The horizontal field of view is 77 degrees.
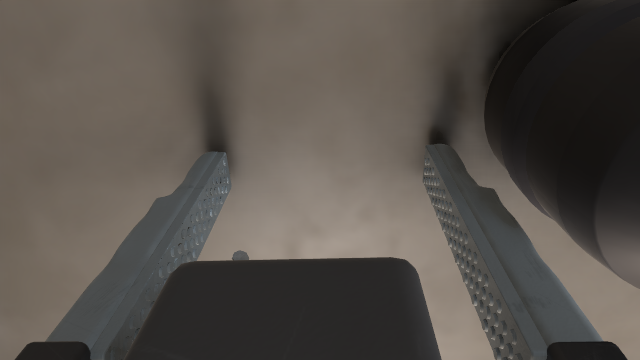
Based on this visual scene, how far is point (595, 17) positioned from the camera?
4.38 inches

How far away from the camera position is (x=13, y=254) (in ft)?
0.656

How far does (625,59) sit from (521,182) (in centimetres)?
4.7

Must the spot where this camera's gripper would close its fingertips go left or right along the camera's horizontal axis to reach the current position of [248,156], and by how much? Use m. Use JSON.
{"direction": "left", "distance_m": 0.033}

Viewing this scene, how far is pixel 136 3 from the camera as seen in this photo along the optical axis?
0.146 m

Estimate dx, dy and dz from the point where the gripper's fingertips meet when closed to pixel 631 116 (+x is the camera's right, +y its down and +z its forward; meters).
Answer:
(0.063, -0.008, -0.084)

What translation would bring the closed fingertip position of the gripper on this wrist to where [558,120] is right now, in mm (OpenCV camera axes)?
(59, -10, -65)

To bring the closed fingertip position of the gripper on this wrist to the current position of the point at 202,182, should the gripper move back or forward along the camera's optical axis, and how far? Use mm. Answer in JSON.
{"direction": "back", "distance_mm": 26}

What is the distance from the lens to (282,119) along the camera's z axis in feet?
0.537

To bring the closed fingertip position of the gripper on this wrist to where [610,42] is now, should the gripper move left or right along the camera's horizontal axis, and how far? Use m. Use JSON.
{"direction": "right", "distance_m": 0.070}

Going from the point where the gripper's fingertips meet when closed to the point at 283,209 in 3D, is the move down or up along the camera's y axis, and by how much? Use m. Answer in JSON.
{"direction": "down", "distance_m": 0.019}

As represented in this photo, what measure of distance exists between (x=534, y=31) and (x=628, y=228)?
76 millimetres

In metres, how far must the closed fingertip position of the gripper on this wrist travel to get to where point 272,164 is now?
0.023

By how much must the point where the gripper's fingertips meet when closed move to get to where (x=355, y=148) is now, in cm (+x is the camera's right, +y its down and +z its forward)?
(1.3, -0.7, 0.0)

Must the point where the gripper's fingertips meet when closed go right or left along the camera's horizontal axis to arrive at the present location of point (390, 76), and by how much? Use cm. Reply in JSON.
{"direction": "right", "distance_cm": 2.5}

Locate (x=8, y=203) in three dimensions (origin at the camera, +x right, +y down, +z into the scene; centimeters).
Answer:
(-14.4, 1.1, 18.6)

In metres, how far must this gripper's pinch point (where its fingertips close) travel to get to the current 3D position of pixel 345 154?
0.010

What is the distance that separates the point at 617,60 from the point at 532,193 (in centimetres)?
4.6

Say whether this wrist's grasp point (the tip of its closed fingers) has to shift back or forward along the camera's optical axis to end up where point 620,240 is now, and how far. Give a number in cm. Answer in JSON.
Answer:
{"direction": "back", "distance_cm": 7.8}

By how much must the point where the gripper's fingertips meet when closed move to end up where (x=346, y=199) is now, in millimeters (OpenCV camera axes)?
(10, 14, 11)
